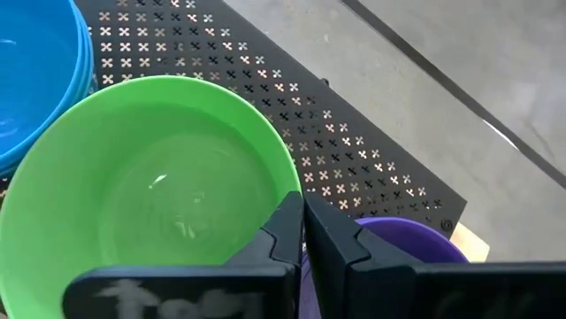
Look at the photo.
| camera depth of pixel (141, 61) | 7.6 in |
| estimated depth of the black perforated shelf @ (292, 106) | 8.4 in |
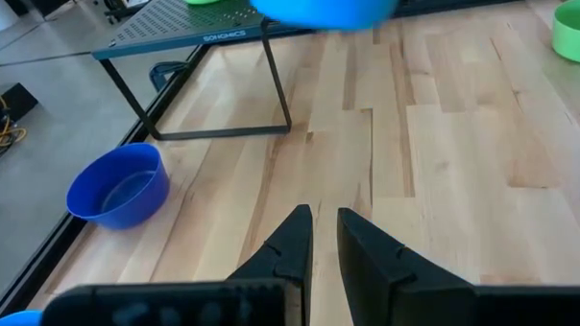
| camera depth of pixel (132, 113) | 92.5 in |
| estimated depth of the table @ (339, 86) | 19.1 in |
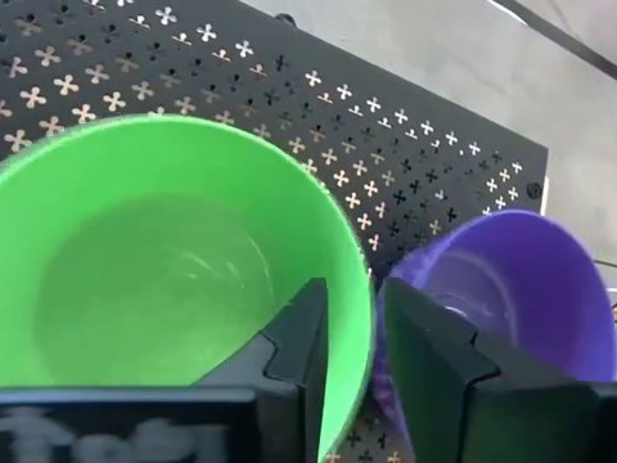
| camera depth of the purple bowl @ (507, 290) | 8.2 in |
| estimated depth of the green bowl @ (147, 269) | 5.8 in |
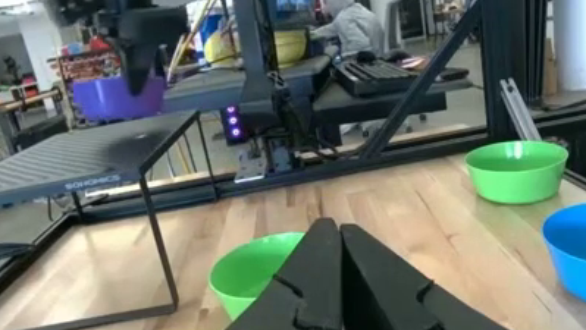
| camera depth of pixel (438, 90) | 36.2 in |
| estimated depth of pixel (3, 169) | 21.3 in |
